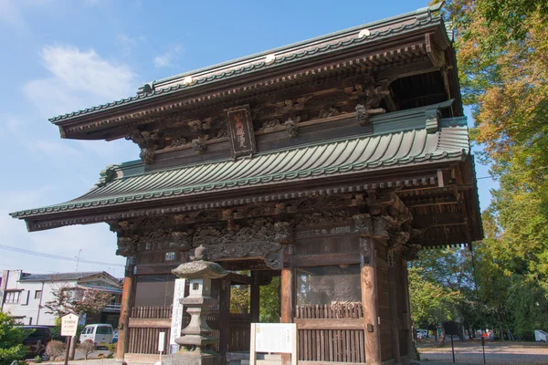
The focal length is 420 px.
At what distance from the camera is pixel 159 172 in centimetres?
1316

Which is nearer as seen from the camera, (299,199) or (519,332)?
(299,199)

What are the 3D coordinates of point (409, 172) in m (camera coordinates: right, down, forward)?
(2.61, -0.18, 8.12)

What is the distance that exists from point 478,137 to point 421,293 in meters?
15.0

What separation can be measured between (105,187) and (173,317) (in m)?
5.00

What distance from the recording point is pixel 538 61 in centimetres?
1498

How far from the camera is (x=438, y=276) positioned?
42188 mm

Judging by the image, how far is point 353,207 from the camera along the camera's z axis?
9695 mm

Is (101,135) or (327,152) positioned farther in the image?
(101,135)

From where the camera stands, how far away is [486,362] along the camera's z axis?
1599cm

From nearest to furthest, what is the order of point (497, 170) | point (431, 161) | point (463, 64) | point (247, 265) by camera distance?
point (431, 161), point (247, 265), point (463, 64), point (497, 170)

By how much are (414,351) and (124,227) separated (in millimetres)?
9702

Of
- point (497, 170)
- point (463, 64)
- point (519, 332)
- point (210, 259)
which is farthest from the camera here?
point (519, 332)

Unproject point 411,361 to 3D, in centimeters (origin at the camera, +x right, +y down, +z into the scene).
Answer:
(396, 518, 1215)

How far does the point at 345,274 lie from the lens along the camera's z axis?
9.59m

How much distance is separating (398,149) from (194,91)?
18.5 ft

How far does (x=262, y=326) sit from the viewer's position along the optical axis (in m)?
8.80

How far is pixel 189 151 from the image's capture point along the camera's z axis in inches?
514

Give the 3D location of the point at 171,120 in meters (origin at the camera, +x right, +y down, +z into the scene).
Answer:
(-3.13, -1.88, 12.83)

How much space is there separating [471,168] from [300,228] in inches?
159

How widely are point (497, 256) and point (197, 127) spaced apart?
33581mm

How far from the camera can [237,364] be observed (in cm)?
1233

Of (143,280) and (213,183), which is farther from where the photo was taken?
(143,280)
